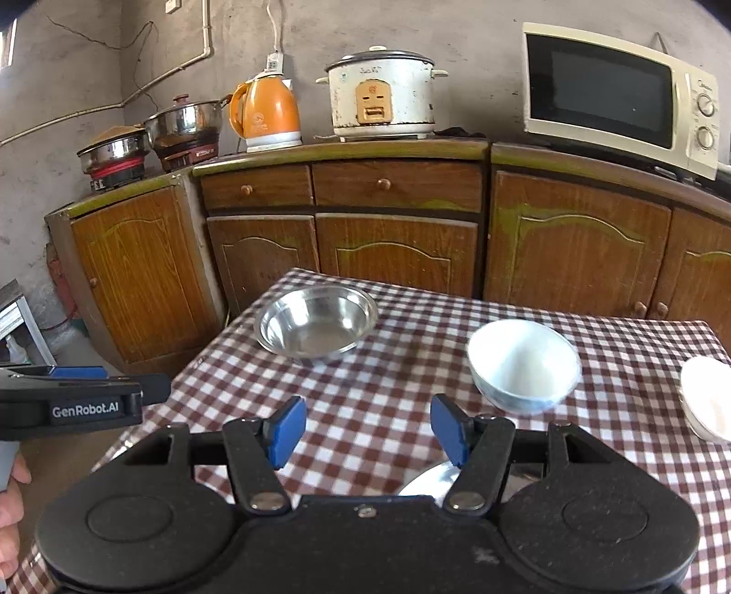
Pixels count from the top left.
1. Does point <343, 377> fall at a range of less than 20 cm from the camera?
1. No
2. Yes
1.
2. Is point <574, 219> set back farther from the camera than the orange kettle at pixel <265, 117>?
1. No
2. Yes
1.
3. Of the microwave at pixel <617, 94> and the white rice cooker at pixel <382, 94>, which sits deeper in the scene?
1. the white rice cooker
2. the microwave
1.
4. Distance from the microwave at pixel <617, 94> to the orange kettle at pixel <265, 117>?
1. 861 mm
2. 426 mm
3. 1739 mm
1.
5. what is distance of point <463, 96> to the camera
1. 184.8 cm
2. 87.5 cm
2.
